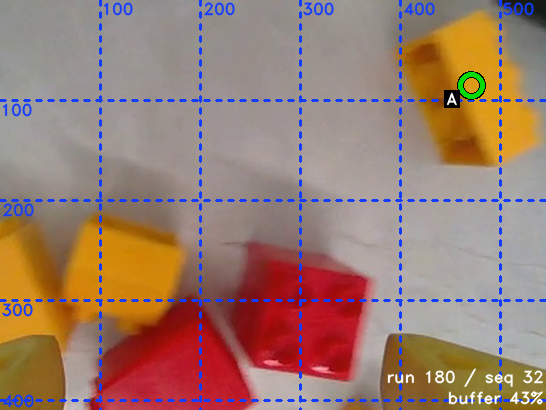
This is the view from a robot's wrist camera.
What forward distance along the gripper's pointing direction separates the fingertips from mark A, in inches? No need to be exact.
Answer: 4
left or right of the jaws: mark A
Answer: right
